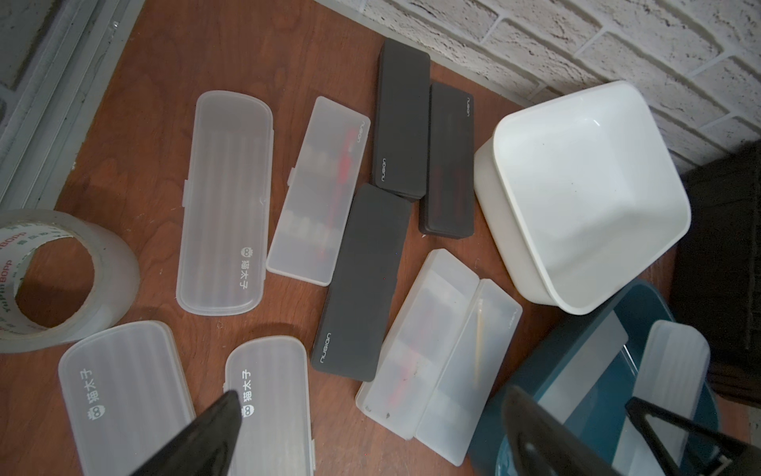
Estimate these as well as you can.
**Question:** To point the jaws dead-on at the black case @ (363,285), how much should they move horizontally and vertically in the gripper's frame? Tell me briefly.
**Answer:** The gripper should go 1.3cm left and 8.3cm down.

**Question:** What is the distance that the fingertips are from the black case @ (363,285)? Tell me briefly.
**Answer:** Looks like 19.8cm.

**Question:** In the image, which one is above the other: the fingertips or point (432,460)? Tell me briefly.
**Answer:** The fingertips appear above point (432,460) in the image.

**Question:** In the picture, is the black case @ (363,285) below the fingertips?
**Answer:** No.

